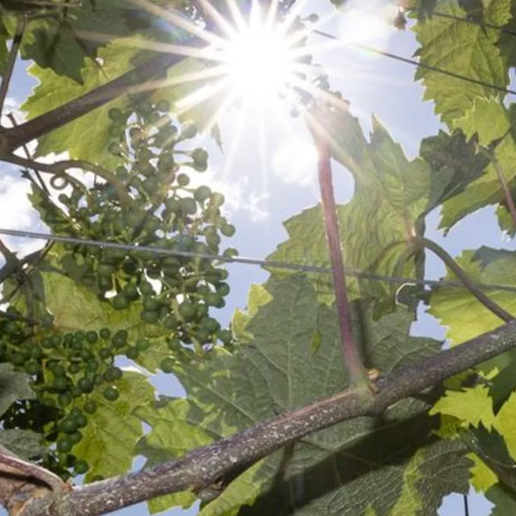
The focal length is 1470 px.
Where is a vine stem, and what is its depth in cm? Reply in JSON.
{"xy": [284, 424], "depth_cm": 63.2}
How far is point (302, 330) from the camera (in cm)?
79.0
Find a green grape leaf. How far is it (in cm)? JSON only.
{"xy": [319, 462], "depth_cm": 81.6}
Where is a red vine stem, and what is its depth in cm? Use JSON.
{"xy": [336, 252], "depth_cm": 66.9}
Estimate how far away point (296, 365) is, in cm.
78.7
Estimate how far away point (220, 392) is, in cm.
78.6
